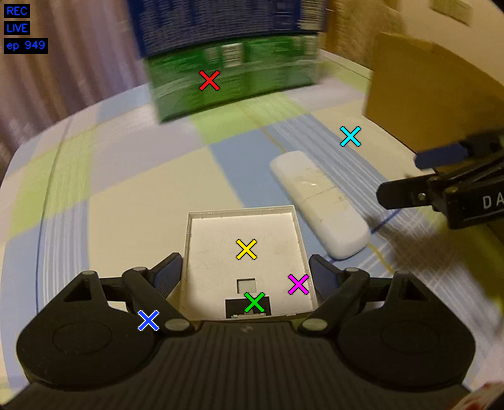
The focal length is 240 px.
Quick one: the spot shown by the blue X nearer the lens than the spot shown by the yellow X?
yes
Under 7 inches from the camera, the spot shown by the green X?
yes
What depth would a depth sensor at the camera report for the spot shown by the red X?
10.8 inches
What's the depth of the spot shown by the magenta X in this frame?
5.6 inches
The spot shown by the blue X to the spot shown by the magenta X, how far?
4.0 inches
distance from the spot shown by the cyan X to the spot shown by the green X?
8.8 inches
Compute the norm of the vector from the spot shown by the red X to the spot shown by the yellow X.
8.8 inches
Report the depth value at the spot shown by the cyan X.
10.2 inches
